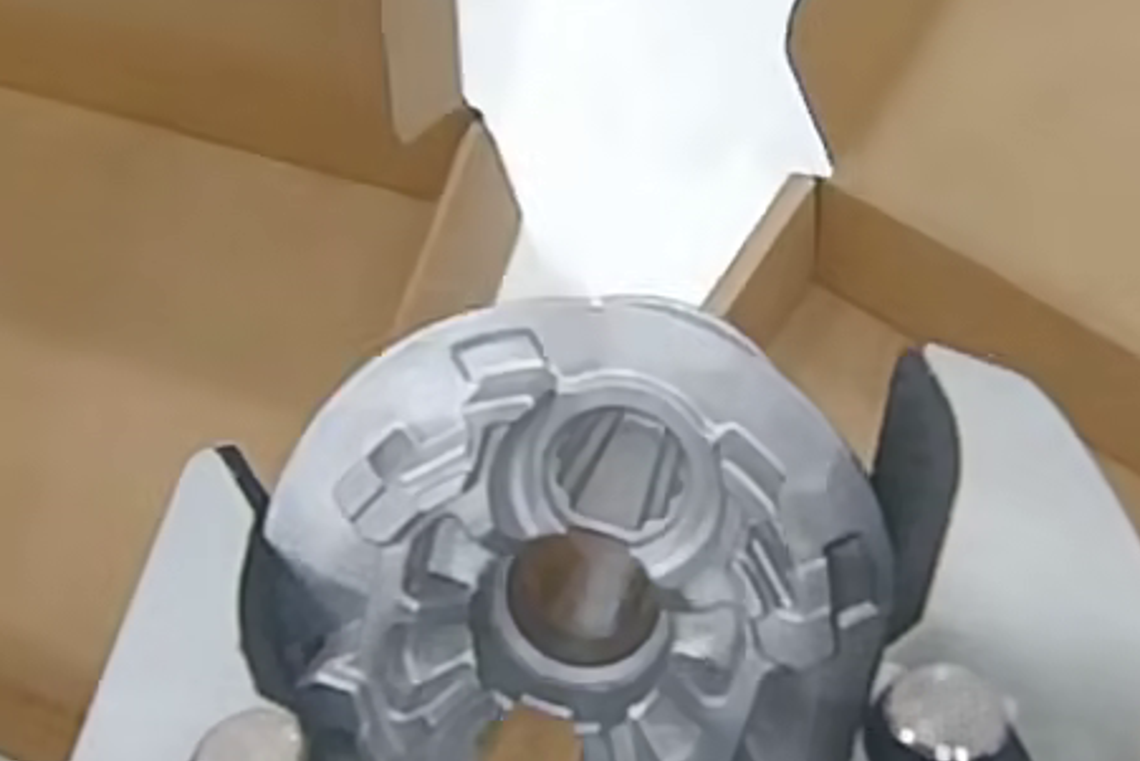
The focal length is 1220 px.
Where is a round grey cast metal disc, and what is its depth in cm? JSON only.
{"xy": [592, 560], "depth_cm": 11.7}
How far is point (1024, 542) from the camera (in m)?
0.097
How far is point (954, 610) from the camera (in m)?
0.094
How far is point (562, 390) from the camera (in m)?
0.112
